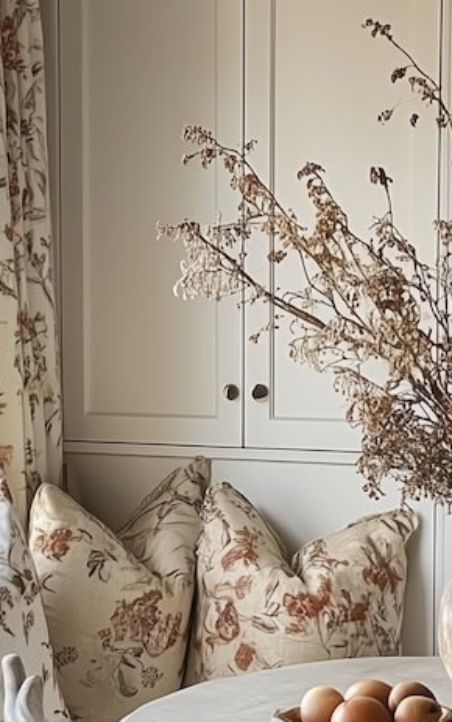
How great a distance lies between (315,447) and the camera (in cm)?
295

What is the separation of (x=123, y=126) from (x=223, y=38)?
0.93ft

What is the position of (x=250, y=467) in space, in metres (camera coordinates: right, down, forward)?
(0.05, 0.22, 3.00)

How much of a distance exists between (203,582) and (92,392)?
0.55m

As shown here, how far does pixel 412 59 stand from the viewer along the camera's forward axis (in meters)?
2.74

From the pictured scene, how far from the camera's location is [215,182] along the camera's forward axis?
3.03 meters

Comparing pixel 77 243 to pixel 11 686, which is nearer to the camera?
pixel 11 686

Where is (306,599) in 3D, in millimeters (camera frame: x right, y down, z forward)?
(151, 450, 2728)

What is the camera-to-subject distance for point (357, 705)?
1547 mm

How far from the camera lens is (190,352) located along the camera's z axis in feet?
9.99

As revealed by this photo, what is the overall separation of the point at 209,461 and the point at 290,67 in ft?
2.69

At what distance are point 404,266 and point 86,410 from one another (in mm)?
772

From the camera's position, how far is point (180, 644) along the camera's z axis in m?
2.79

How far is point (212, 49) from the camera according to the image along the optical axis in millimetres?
3014

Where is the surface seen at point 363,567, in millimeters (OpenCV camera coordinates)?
(263, 393, 2767)

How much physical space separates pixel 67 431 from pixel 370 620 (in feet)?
2.69

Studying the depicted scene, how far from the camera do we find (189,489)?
298 centimetres

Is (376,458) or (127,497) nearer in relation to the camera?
(376,458)

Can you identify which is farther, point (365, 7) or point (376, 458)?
point (365, 7)

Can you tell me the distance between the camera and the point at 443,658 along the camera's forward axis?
178 centimetres

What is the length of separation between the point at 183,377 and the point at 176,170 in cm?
43
